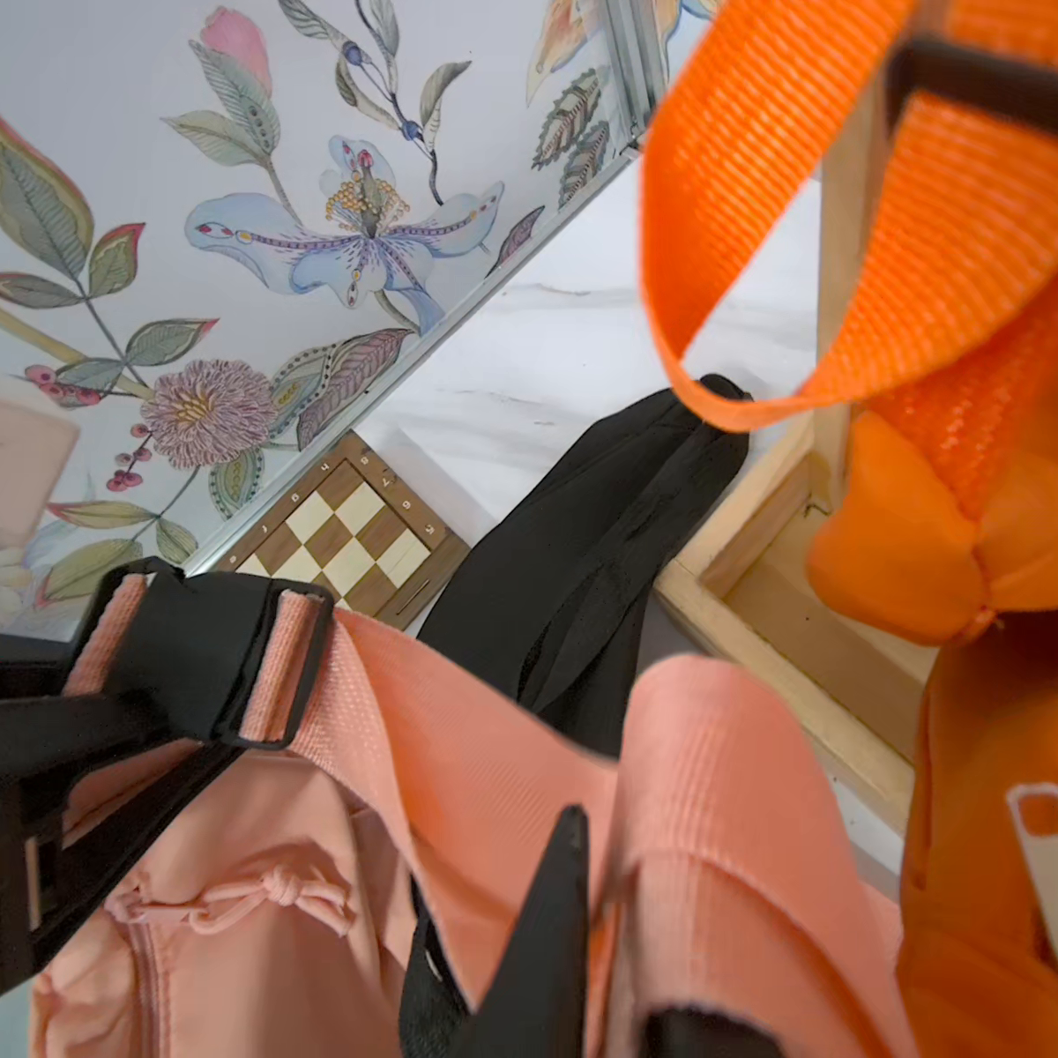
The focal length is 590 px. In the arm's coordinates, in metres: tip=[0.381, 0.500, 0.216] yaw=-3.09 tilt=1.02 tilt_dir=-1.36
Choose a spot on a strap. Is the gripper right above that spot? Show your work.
Strap: at (757, 108)
Spot straight below the gripper: (726, 873)
Error right in the picture ≈ 0.035 m
Error up in the picture ≈ 0.081 m
Picture right, in the arm's axes = (cos(yaw), sin(yaw)) = (cos(-3.09), sin(-3.09)) = (-0.999, -0.052)
Picture up, in the arm's axes = (-sin(yaw), cos(yaw)) = (0.052, -0.999)
Move = error right × picture right + error up × picture up = 0.035 × (-0.999, -0.052) + 0.081 × (0.052, -0.999) = (-0.031, -0.083) m
Goal = tip + move = (0.381, 0.500) + (-0.031, -0.083) = (0.350, 0.417) m
Length of the move = √((-0.031)² + (-0.083)²) = 0.089 m
Lined up (within 0.02 m)? 0.089 ≥ 0.02, so no
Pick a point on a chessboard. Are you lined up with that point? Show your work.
Chessboard: at (352, 534)
Spot straight below the gripper: (726, 873)
Error right in the picture ≈ -0.202 m
Error up in the picture ≈ 0.163 m
Picture right, in the arm's axes = (cos(yaw), sin(yaw)) = (cos(-3.09), sin(-3.09)) = (-0.999, -0.052)
Picture up, in the arm's axes = (-sin(yaw), cos(yaw)) = (0.052, -0.999)
Move = error right × picture right + error up × picture up = -0.202 × (-0.999, -0.052) + 0.163 × (0.052, -0.999) = (0.210, -0.152) m
Goal = tip + move = (0.381, 0.500) + (0.210, -0.152) = (0.591, 0.348) m
Length of the move = √(0.210² + (-0.152)²) = 0.259 m
Lined up (within 0.02 m)? 0.259 ≥ 0.02, so no
